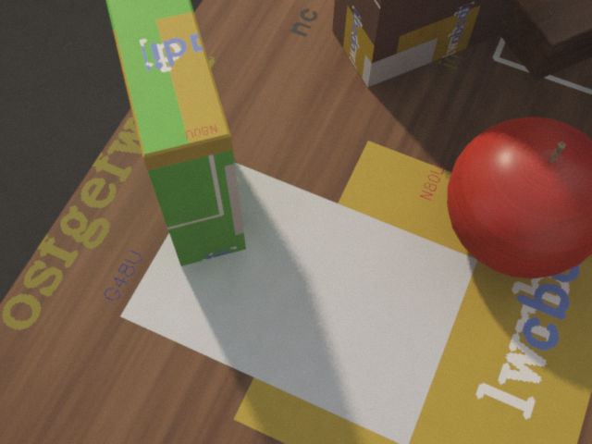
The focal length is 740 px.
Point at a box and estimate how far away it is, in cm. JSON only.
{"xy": [179, 126], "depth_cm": 23.3}
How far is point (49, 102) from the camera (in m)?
1.204
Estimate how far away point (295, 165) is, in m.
0.330
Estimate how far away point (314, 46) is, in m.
0.359
